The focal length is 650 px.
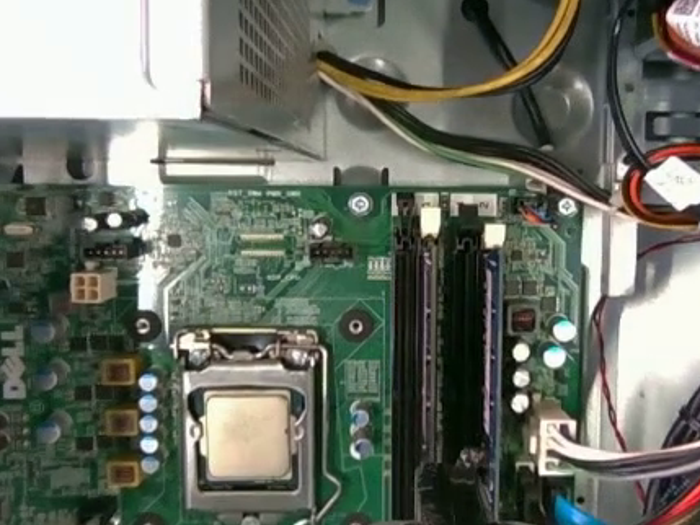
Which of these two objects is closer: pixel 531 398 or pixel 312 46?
pixel 312 46

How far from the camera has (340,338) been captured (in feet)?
0.768

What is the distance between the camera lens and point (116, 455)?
0.240m

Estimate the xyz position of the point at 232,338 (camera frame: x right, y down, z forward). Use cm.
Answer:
(-4.1, 2.7, 23.5)

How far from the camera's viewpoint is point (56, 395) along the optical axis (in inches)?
9.54

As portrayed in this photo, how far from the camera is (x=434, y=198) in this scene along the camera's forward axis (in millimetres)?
225

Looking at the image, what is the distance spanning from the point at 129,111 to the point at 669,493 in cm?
18.1

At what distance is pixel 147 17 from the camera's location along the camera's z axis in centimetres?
8.4

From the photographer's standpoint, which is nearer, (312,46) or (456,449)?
(312,46)

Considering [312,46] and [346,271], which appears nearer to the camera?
[312,46]

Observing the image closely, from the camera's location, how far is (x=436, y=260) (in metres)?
0.224

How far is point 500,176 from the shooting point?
0.230 meters

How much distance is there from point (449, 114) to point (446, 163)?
0.018 meters

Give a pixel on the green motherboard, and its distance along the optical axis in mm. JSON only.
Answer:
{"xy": [299, 261], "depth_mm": 232}

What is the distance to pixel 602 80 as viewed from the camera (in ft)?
0.749

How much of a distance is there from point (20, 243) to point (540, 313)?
186mm

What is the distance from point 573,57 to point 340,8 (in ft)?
0.286

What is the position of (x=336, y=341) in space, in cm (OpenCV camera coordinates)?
(-0.4, 2.8, 23.4)
